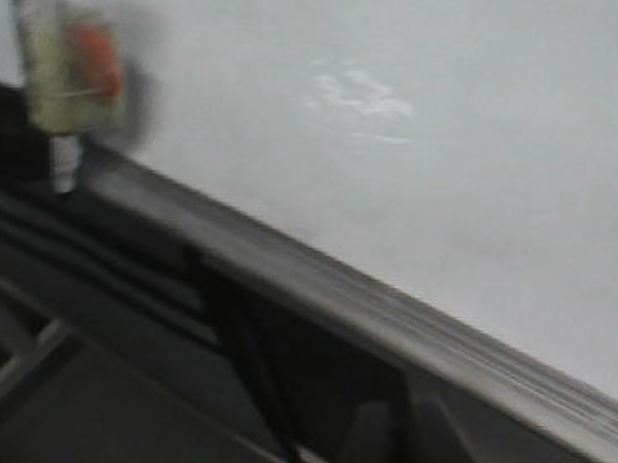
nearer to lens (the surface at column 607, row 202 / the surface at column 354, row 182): the surface at column 607, row 202
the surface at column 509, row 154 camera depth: 24.3 centimetres
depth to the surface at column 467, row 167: 25.2 centimetres
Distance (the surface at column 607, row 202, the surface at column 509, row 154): 3.3 centimetres
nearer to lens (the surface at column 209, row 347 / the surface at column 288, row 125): the surface at column 288, row 125
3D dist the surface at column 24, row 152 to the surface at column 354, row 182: 12.9 centimetres
